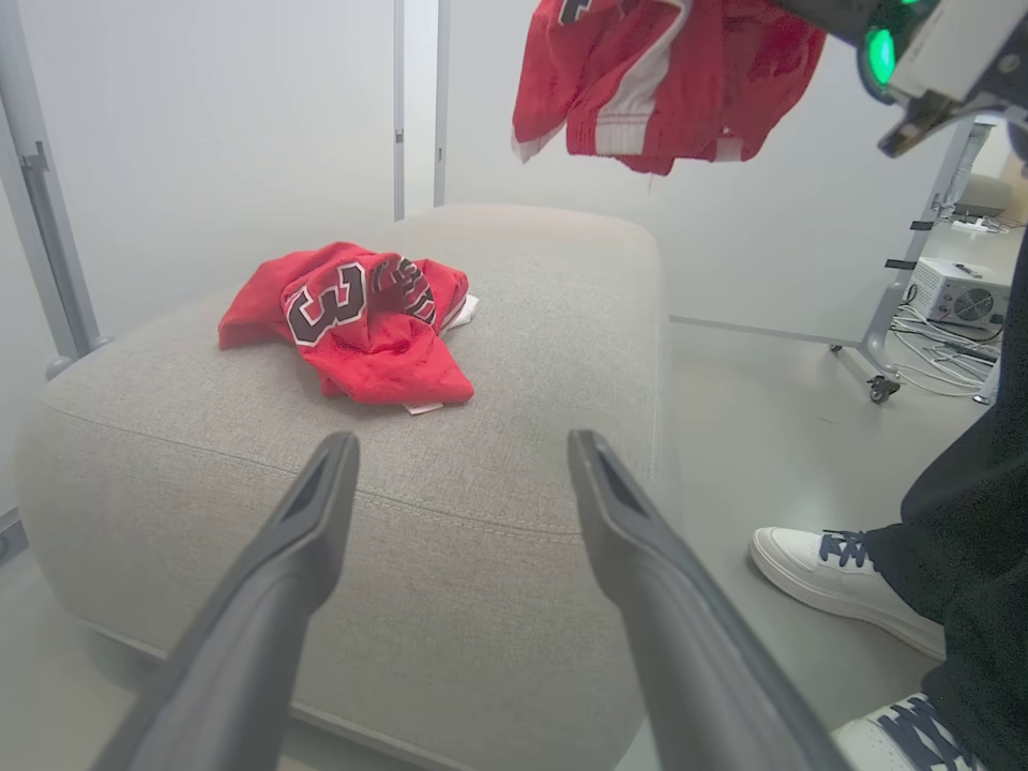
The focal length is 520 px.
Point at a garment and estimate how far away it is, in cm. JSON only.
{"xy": [360, 303], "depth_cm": 35.1}
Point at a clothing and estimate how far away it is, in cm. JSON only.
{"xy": [1016, 555], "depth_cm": 43.9}
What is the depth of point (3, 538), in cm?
63.5
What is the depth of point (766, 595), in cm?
65.1
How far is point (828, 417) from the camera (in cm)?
104.1
